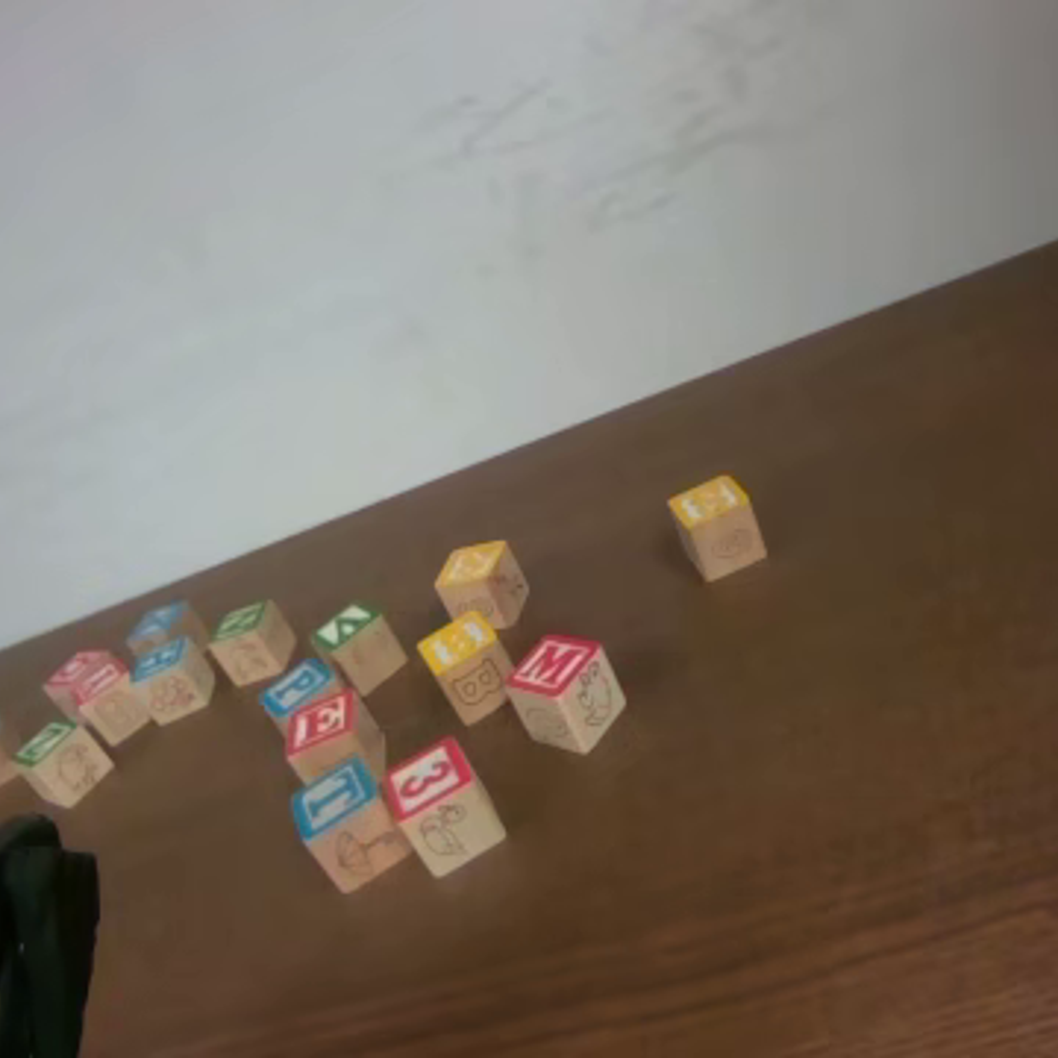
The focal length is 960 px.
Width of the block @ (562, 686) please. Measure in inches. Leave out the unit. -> 1.6
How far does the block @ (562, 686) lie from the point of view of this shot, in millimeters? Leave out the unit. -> 354
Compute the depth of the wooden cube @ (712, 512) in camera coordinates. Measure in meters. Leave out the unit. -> 0.416
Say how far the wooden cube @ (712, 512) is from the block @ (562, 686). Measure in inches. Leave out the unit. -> 4.4
